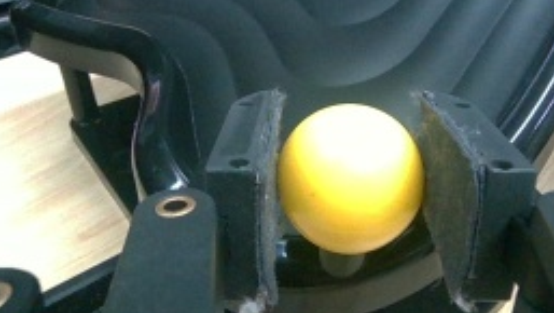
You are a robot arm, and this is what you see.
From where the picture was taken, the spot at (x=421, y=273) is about 10.6 cm away.
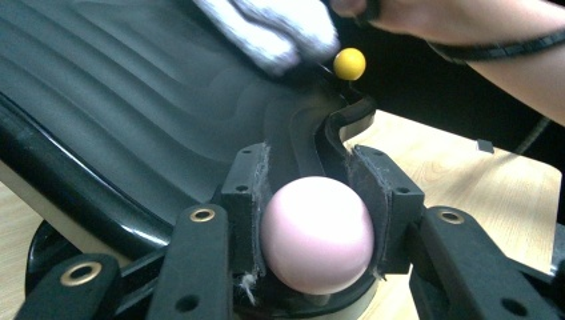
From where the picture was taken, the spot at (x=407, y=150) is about 43.8 cm away.
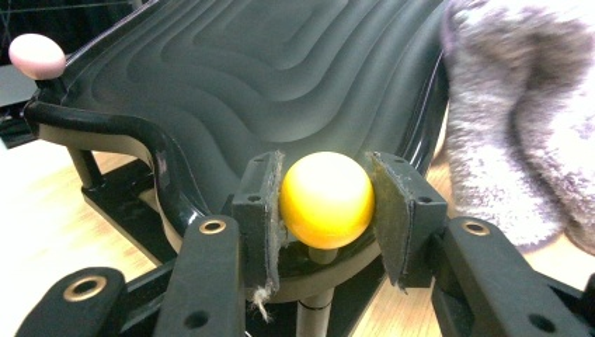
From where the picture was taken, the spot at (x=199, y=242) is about 6.3 cm away.
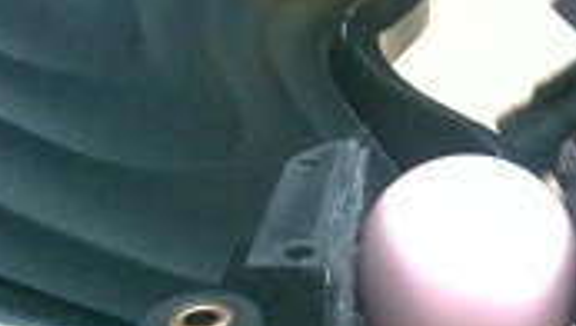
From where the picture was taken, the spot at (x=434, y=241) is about 9.1 cm away.
